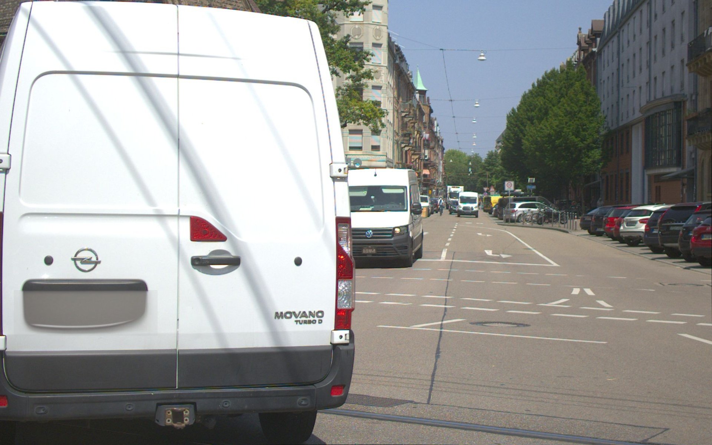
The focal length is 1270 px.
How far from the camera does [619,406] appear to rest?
9586mm

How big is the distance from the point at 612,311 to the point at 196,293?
13.8 meters

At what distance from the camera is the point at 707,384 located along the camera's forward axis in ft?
35.9

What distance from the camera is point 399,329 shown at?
15.4m

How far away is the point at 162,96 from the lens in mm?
6403

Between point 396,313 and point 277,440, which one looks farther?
point 396,313

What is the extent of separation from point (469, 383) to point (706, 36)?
65.0 m

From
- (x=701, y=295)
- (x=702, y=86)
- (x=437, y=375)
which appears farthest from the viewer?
(x=702, y=86)

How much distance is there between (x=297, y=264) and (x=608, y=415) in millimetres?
3386

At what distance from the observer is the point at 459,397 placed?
9.93m

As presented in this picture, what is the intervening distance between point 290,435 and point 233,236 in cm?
133

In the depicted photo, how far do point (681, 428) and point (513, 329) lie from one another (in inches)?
275

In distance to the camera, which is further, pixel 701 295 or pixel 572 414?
pixel 701 295

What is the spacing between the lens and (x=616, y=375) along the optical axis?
11.4m

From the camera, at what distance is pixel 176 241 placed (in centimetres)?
640

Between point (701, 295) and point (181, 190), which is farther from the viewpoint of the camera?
point (701, 295)

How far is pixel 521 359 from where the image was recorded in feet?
40.9

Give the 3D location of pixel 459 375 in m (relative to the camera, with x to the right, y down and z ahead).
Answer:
(0.92, 1.36, 11.05)

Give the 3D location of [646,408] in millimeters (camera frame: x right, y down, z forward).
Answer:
(2203, 1416, 9538)

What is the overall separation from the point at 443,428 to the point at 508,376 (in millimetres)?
2756

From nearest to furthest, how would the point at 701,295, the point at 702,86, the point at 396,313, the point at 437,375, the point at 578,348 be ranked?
the point at 437,375 → the point at 578,348 → the point at 396,313 → the point at 701,295 → the point at 702,86

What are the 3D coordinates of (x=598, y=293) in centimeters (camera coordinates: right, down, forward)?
(444, 136, 2302)

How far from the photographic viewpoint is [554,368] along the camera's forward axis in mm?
11925
